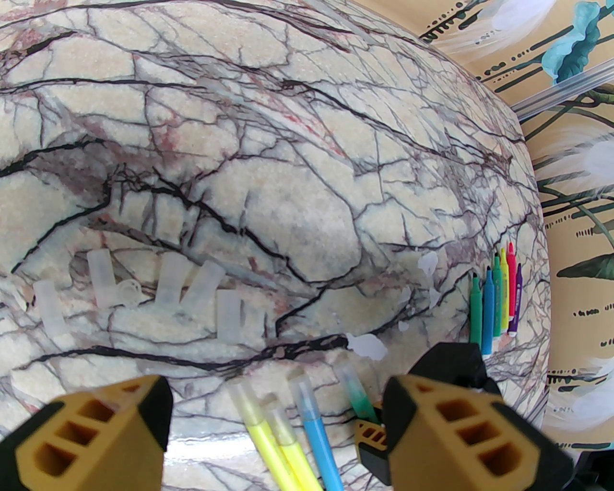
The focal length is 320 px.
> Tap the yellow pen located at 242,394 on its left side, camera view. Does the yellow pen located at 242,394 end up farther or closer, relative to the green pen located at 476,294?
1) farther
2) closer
2
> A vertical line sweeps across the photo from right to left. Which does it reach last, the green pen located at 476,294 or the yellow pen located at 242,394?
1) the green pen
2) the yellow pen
2
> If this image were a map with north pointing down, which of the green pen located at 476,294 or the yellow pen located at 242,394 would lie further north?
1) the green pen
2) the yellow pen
2
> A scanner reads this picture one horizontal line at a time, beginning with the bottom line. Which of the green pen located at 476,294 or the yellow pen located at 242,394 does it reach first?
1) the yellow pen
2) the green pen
1
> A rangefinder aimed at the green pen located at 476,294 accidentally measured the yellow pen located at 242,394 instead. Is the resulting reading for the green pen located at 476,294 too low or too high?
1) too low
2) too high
1
